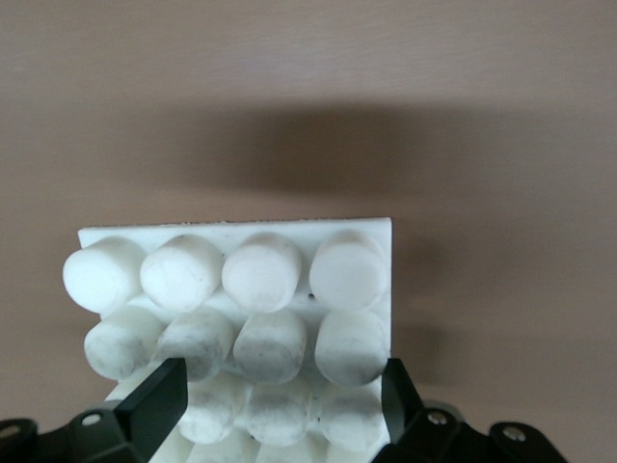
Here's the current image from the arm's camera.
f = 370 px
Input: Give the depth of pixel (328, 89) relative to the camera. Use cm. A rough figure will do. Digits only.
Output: 14
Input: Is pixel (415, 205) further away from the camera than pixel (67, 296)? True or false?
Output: False
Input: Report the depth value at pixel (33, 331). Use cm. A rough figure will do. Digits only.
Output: 18
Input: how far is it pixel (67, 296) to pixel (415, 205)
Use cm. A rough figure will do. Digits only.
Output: 16
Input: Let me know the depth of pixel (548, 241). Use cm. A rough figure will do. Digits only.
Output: 14
